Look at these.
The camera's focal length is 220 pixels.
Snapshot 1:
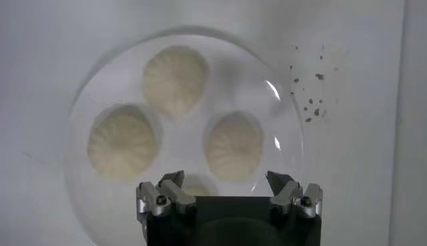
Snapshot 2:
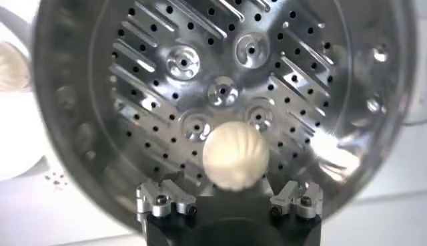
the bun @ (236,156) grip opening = 7.0 centimeters
